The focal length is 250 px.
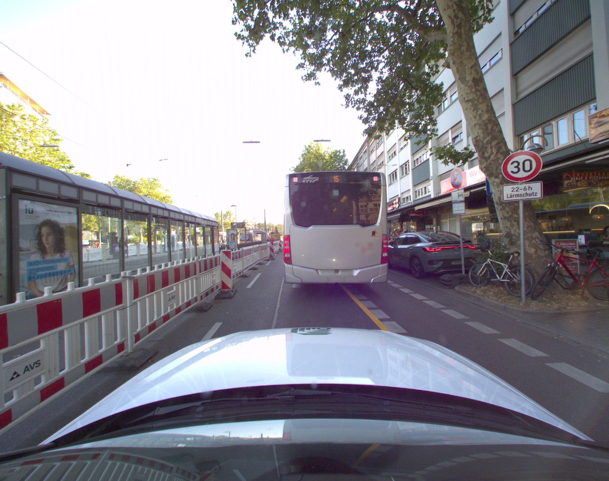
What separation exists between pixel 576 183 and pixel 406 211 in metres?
14.4

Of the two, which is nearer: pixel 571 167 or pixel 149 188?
pixel 571 167

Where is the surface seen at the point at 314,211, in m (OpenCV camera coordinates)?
(0.24, -0.68, 5.80)

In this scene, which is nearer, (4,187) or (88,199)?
(4,187)

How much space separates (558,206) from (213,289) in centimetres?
2034

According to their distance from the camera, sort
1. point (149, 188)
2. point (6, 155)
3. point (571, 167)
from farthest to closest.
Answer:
point (149, 188), point (571, 167), point (6, 155)

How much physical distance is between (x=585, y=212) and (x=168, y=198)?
228 ft

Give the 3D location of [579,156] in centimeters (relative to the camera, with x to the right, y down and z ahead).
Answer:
(813, -246, 707)

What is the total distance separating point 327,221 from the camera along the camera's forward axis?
5795 millimetres

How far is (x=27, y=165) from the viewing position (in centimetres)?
455

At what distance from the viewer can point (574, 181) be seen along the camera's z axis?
7705 millimetres

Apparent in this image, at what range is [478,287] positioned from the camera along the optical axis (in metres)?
6.10

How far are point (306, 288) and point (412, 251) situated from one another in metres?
4.79

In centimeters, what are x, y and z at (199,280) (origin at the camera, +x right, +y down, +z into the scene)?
(-225, 83, 535)

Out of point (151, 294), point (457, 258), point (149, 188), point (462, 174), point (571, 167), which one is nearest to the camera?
point (151, 294)

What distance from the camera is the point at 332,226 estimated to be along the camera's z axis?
579 centimetres

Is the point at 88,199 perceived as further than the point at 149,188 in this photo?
No

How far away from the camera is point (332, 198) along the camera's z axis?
5.80 m

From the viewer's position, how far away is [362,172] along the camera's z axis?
5.84m

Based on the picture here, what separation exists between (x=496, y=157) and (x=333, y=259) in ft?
13.8

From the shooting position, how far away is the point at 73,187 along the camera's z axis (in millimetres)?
5262

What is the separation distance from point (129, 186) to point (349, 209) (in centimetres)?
6907

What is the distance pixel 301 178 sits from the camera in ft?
19.0
